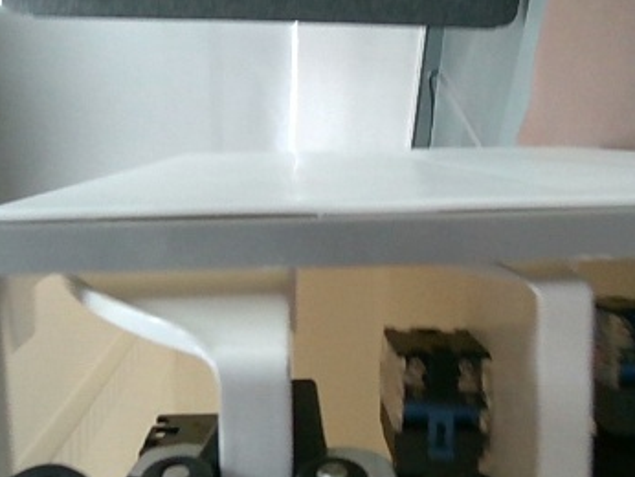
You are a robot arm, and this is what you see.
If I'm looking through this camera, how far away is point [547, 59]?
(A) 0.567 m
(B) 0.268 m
A
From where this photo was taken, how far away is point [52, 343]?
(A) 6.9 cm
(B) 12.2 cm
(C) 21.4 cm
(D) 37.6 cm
C
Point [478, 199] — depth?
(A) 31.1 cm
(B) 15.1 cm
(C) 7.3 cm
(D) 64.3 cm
B
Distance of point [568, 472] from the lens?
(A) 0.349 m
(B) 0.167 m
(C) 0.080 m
B
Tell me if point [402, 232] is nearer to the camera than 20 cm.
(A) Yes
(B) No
A
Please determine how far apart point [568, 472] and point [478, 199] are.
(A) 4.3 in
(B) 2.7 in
B
